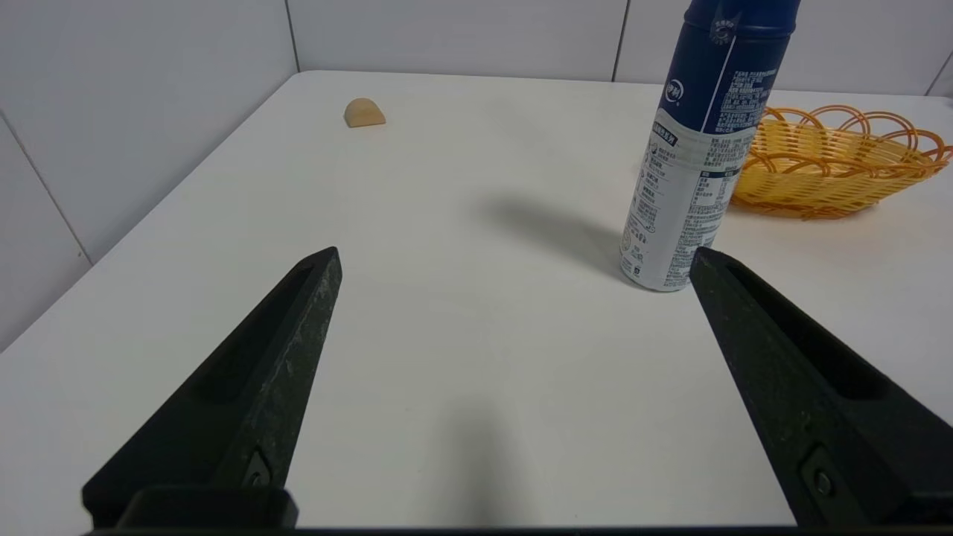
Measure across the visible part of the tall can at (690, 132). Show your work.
Actual size ≈ 4.8 cm
Opposite edges: (653, 119), (747, 153)
Size in the image = √((747 − 653)² + (153 − 119)²) = 100 px
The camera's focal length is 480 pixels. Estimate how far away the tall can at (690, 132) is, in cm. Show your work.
Distance = focal length × actual size / size in the image = 480 × 4.8 / 100 = 23.0 cm
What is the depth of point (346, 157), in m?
0.417
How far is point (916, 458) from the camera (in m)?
0.065
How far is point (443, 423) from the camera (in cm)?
21.3
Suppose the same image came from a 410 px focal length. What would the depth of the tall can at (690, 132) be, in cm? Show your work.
Distance = focal length × actual size / size in the image = 410 × 4.8 / 100 = 19.7 cm
